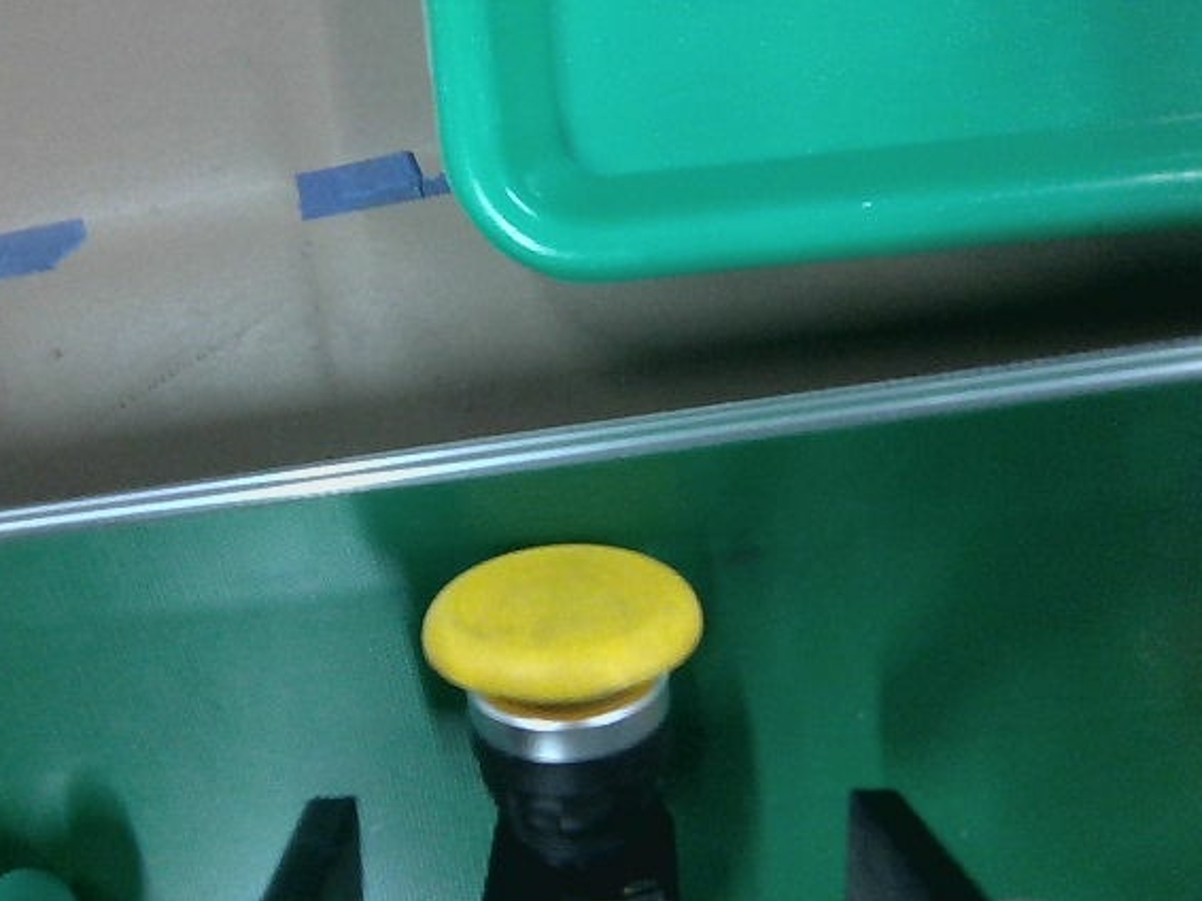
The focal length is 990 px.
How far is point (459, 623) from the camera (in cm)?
14.8
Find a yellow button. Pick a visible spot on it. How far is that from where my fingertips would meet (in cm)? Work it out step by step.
Where the fingertips would meet: pixel (599, 832), depth: about 16.0 cm
Yellow button: pixel (568, 623), depth: about 14.4 cm
Forward = object depth - fingertip depth = 14.4 - 16.0 = -1.6 cm
Right of the fingertips: about -0.6 cm
Down from the fingertips: about -3.6 cm
Distance = sqrt(forward^2 + right^2 + down^2) = sqrt((-1.6)^2 + (-0.6)^2 + (-3.6)^2) = 4.0 cm
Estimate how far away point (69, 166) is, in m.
0.22
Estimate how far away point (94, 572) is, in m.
0.17
